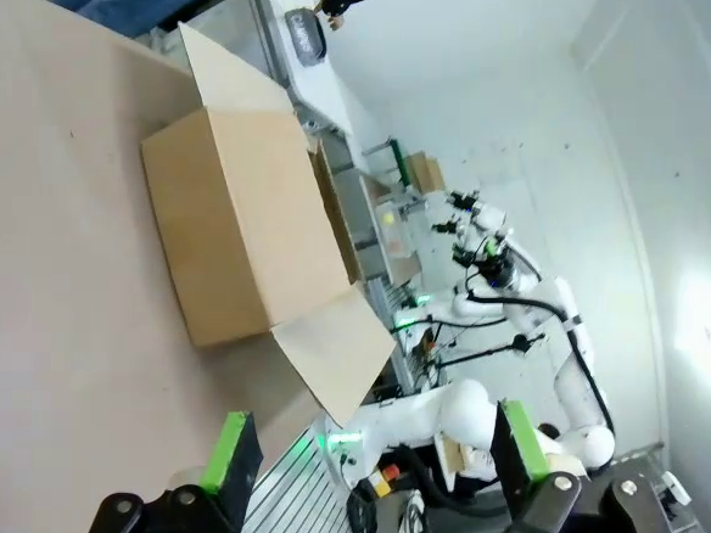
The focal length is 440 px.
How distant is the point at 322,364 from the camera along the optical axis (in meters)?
0.50

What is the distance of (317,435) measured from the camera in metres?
0.96

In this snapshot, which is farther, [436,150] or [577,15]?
[436,150]

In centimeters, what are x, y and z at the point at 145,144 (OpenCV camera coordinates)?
(-24.1, -14.3, 45.8)

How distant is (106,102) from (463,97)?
381.1cm

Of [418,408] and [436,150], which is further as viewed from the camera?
[436,150]

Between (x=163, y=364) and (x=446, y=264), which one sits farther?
(x=446, y=264)

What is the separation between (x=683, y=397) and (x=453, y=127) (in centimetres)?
314.4

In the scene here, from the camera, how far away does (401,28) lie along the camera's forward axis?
2895 millimetres

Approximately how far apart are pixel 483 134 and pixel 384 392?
8.658 ft

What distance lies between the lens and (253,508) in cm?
66.6

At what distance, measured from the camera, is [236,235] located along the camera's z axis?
17.19 inches

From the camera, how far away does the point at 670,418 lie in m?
3.13

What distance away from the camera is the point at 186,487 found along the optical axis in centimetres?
9.6

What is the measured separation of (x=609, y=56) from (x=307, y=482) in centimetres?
367.3

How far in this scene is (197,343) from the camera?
0.46m

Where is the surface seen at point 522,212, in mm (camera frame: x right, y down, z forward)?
(1455, -476, 3642)
